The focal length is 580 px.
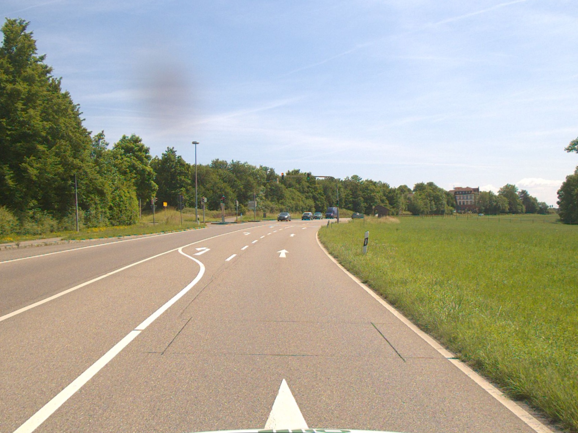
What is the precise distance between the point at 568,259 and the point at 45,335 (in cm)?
1635

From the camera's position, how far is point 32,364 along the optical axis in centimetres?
578

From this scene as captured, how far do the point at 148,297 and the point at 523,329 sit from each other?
636 cm

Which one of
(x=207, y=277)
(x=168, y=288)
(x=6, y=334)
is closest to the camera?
(x=6, y=334)

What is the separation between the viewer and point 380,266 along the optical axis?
14773 millimetres

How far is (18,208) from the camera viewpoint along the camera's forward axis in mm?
34918

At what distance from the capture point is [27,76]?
34.5m

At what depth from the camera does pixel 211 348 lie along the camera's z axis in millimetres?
6873

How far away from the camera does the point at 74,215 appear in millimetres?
43329

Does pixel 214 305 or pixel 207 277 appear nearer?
pixel 214 305

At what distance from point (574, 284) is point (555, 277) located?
1.03 m

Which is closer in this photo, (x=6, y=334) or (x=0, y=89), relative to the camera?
(x=6, y=334)

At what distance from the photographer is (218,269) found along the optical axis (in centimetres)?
1638

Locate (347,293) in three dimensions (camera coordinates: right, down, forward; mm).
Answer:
(1175, 1472, 11762)

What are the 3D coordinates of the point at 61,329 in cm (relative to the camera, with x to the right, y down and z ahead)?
(-297, 140, 754)

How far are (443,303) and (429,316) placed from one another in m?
0.92

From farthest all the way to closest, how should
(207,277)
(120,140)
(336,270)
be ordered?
(120,140) > (336,270) > (207,277)

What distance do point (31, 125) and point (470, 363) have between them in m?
33.0

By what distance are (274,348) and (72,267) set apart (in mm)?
10780

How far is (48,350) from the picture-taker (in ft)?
20.8

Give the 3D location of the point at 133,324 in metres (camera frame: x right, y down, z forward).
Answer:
(-2.14, 1.42, 7.99)

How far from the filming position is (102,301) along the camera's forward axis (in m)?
9.94

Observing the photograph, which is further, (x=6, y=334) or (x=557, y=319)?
(x=557, y=319)
